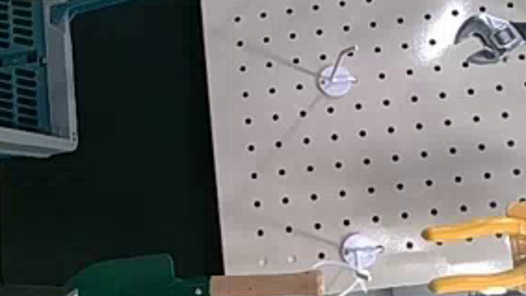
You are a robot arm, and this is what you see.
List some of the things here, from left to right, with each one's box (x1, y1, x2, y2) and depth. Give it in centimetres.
white wall hook: [318, 47, 359, 99], 42.0 cm
white wall hook: [340, 233, 385, 270], 39.3 cm

